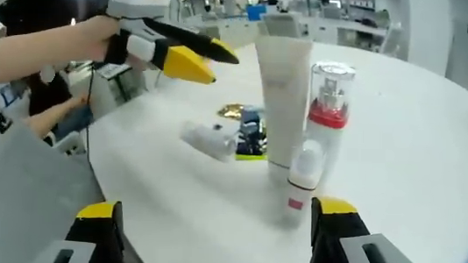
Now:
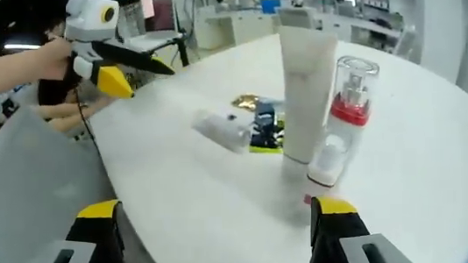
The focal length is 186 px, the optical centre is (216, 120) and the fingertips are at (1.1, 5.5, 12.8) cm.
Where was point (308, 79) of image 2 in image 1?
[286, 86]
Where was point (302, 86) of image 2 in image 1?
[281, 94]
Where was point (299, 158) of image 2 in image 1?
[283, 163]
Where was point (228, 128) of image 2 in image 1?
[214, 138]
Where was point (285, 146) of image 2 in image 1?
[268, 153]
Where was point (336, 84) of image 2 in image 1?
[312, 90]
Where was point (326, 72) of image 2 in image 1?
[303, 78]
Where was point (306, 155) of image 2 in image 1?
[287, 161]
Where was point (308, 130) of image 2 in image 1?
[289, 135]
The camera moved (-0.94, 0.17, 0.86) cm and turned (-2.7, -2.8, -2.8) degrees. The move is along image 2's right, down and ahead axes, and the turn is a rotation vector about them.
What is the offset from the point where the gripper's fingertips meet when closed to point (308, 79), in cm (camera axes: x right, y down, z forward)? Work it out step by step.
Match in image 1: (286, 86)
Lens distortion: too large to triangulate
Depth by eye ≈ 15.9 cm
Right of the camera ≈ 8.8 cm
Down from the camera ≈ -4.0 cm
Offset = (right, down, depth) − fingertips = (8.8, -4.0, 15.9) − (1.1, 5.5, 12.8) = (7.7, -9.5, 3.1) cm
Between the fingers? no
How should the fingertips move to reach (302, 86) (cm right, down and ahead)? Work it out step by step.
Match in image 1: (281, 94)
Lens distortion: too large to triangulate
Depth by eye ≈ 16.8 cm
Right of the camera ≈ 8.5 cm
Down from the camera ≈ -3.4 cm
Offset = (right, down, depth) − fingertips = (8.5, -3.4, 16.8) − (1.1, 5.5, 12.8) = (7.4, -8.9, 4.0) cm
Between the fingers? no
